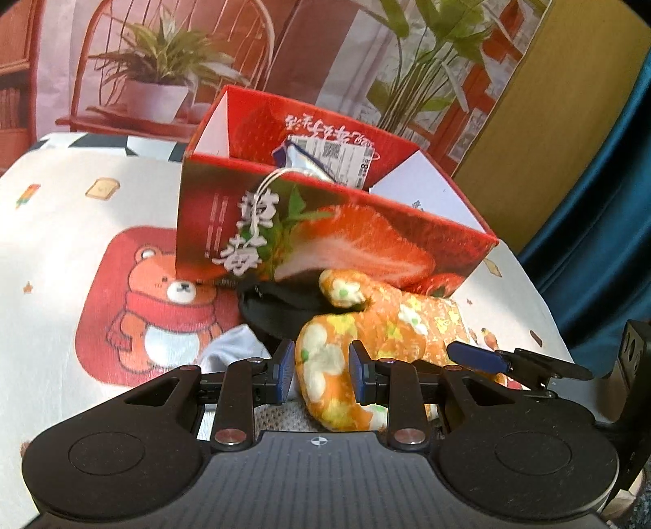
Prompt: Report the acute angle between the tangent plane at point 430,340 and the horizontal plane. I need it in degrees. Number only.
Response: 15

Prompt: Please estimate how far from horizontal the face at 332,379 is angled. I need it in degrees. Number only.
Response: 13

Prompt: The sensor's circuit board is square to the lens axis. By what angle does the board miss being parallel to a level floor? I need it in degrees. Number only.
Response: 50

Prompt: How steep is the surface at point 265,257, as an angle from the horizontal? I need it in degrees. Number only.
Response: 90

